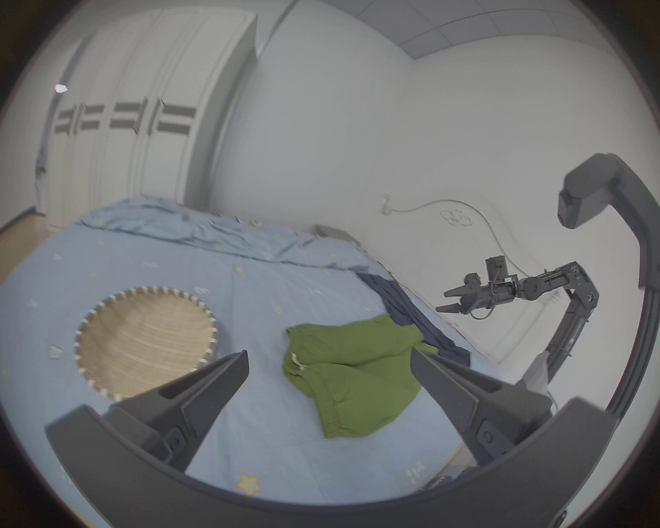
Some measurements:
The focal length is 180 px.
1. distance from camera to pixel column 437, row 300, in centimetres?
97.2
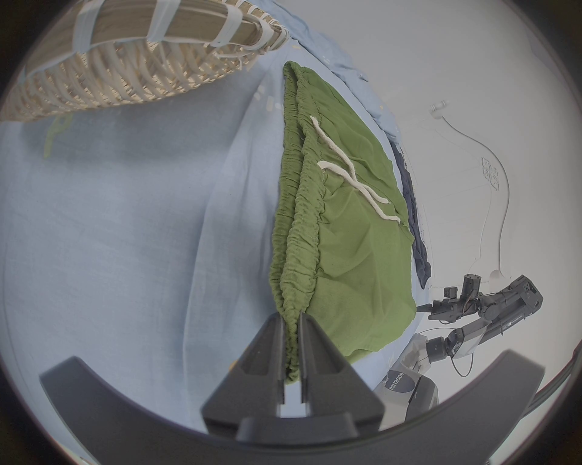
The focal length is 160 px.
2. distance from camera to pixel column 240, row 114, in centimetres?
11.6
